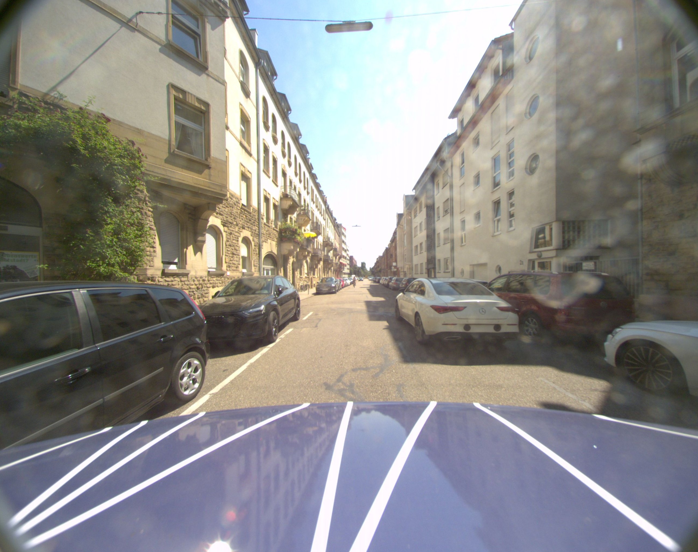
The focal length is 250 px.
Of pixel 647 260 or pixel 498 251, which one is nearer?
pixel 647 260

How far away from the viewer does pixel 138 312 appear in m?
2.74

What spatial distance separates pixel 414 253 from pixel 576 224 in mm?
27586

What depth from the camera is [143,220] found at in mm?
7537

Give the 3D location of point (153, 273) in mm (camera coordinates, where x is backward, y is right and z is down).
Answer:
(-7813, -6159, -82)

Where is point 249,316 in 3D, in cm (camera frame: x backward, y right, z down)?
(-520, -210, 85)

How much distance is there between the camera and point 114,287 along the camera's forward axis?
21.8 ft

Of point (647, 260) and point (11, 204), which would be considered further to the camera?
point (11, 204)

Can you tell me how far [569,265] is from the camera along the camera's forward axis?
1023 centimetres

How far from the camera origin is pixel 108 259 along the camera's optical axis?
19.7ft

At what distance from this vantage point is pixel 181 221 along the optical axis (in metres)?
9.21

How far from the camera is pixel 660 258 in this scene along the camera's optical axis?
271 inches

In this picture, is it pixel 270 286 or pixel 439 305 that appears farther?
pixel 270 286

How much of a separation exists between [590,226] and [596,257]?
4.39ft

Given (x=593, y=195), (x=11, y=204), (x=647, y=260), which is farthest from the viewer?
(x=593, y=195)

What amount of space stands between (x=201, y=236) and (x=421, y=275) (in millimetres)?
28925

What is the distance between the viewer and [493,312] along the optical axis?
4.33m

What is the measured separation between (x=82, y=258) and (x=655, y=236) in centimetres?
1530

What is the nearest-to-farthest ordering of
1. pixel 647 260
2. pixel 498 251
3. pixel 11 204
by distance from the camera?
1. pixel 647 260
2. pixel 11 204
3. pixel 498 251

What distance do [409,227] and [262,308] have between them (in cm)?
3772

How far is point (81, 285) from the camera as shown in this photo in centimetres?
614

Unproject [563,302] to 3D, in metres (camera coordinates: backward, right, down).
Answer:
(-4.93, 4.33, 0.53)

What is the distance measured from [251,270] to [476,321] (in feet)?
44.2
